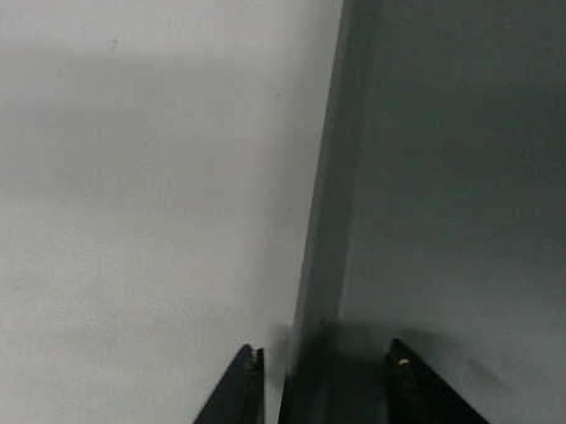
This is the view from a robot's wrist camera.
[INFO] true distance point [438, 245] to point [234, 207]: 47 mm
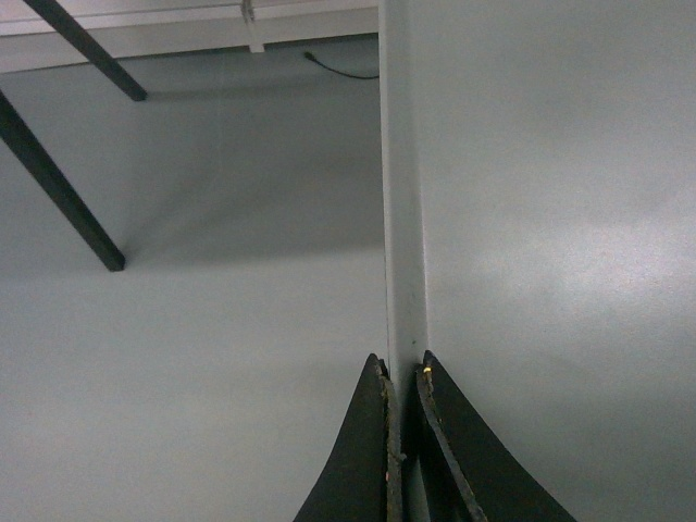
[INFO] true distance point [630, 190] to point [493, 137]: 38 mm
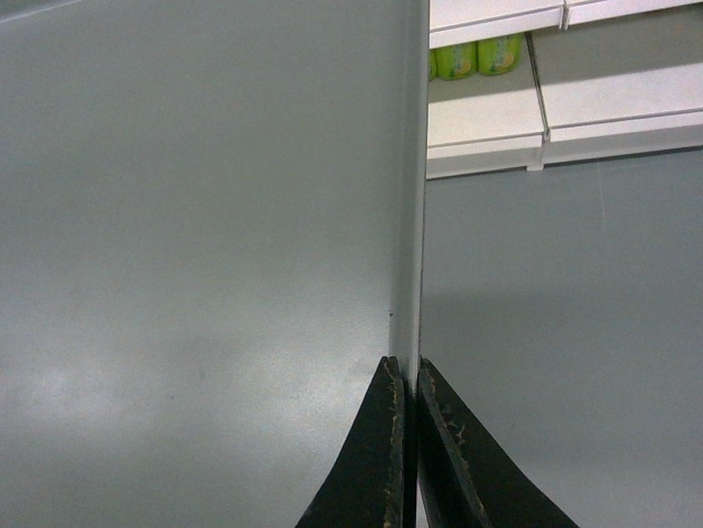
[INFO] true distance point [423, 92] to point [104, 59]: 139 mm
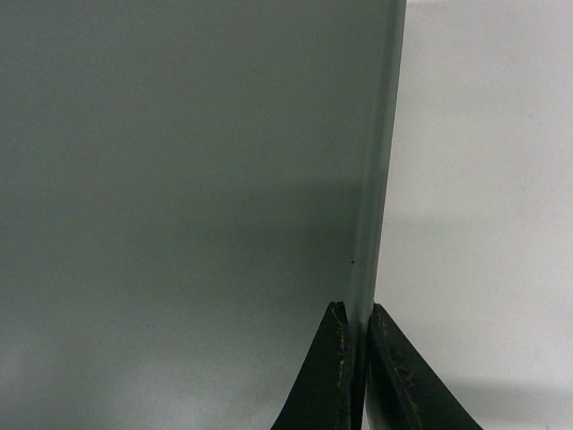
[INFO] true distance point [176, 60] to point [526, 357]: 193 mm
